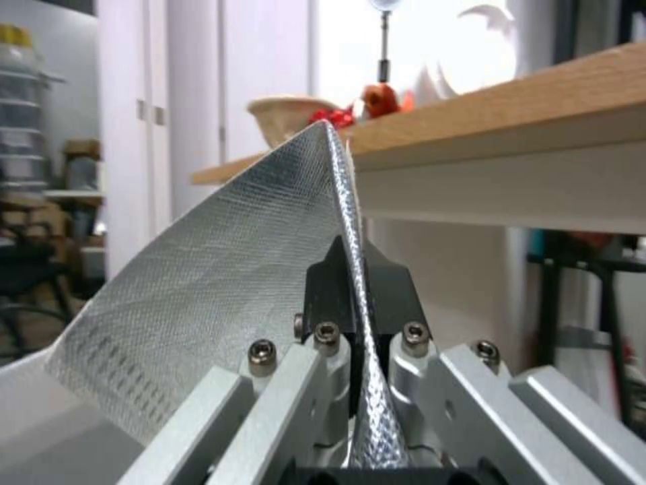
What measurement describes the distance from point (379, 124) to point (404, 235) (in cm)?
87.9

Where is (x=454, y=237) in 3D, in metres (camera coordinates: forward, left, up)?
(0.956, -0.380, 0.016)

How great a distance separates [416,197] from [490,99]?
0.514ft

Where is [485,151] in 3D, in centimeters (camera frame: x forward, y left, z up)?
(24.0, -11.9, 5.1)

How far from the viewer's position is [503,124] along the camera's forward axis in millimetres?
180

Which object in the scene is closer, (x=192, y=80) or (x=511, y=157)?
(x=511, y=157)

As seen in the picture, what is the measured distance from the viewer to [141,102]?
3.360ft

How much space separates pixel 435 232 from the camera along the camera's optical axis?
3.312ft

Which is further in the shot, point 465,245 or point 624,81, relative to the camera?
point 465,245

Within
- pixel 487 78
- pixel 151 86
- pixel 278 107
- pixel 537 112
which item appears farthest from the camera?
pixel 151 86

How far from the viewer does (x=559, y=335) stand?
877 millimetres

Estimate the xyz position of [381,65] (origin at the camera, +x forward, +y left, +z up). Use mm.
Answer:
(974, -169, 402)

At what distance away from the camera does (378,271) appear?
0.395ft

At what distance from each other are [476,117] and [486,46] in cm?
13.1

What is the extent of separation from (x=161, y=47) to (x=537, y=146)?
1.158m

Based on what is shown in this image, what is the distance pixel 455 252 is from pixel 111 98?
1.184 metres

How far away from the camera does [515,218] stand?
263 mm

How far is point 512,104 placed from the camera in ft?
0.577

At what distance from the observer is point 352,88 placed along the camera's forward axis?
4.231 feet

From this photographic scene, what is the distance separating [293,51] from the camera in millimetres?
1448

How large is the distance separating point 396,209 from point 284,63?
4.005ft

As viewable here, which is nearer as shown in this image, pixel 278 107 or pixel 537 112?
pixel 537 112

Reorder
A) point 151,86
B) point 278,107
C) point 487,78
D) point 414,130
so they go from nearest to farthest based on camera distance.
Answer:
point 414,130 < point 487,78 < point 278,107 < point 151,86
